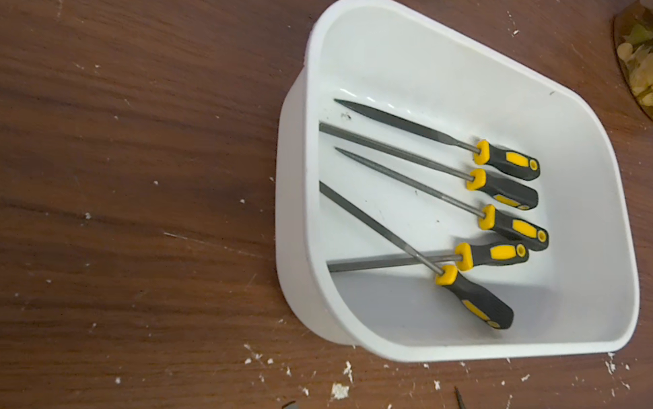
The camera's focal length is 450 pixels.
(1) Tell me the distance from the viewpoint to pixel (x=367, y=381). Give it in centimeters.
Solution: Estimated at 24.4 centimeters.
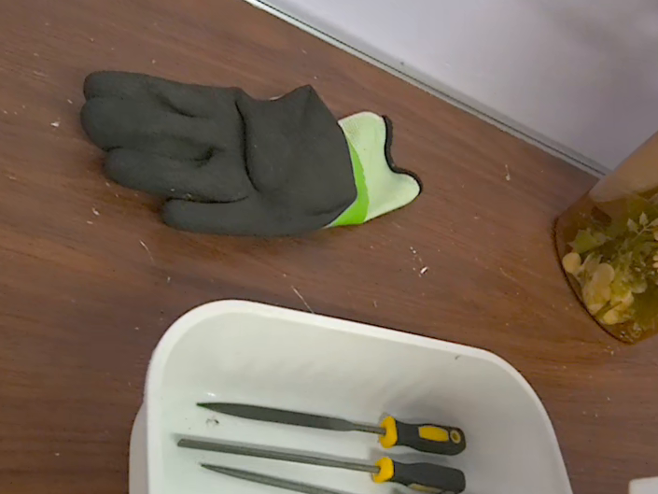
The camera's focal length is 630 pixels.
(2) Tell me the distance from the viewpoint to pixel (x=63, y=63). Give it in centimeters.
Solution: Estimated at 38.9 centimeters.
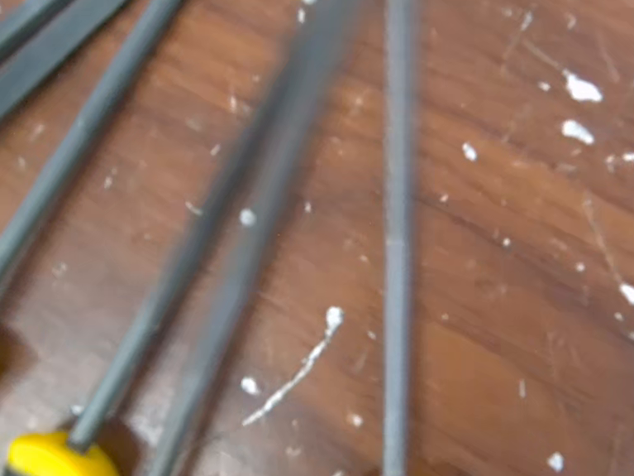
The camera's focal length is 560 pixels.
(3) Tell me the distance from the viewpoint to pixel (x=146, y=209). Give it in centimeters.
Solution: Estimated at 11.2 centimeters.
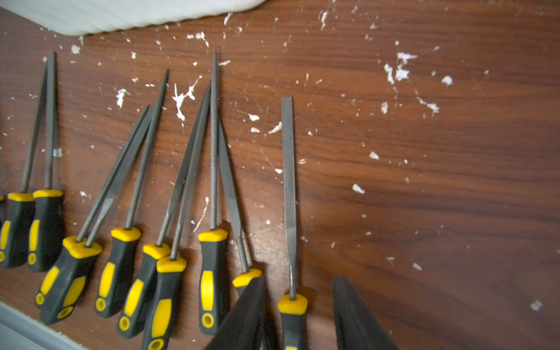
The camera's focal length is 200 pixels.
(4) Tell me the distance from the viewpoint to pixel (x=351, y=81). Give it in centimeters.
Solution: Estimated at 12.0 centimeters.
